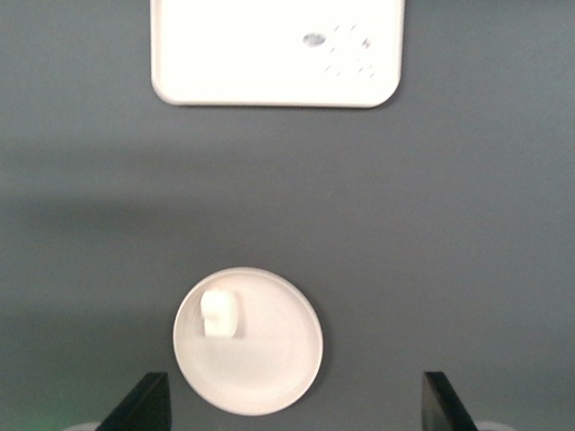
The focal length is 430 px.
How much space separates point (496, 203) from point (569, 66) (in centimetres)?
17.8

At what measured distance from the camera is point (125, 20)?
56.9cm

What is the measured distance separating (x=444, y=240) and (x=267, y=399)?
315 mm

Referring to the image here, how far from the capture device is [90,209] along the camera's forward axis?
600mm

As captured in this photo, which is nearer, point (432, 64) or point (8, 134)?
point (432, 64)

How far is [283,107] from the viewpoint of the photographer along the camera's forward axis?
54.5cm

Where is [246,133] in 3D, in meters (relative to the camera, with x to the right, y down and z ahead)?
(-0.051, -0.103, 0.556)

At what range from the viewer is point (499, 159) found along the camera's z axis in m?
0.51

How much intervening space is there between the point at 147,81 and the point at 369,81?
0.28 m

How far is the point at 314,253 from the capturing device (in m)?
0.56

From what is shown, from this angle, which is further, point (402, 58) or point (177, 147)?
point (177, 147)

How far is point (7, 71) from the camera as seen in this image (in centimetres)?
60.2

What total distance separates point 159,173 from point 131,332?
226 millimetres

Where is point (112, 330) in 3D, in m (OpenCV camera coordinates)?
(-0.244, 0.162, 0.612)

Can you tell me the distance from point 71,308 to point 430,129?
0.54 metres

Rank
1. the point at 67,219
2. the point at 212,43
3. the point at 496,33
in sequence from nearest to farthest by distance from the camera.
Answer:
the point at 496,33 → the point at 212,43 → the point at 67,219

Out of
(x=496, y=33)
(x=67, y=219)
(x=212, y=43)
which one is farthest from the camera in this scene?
(x=67, y=219)

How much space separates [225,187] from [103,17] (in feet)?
0.87

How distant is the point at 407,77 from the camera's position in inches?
20.31

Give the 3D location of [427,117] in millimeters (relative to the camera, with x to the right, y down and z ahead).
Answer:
(170, -119, 516)

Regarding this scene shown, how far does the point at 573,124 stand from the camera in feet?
1.60

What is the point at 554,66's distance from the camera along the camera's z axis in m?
0.49

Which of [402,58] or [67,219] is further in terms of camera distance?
[67,219]
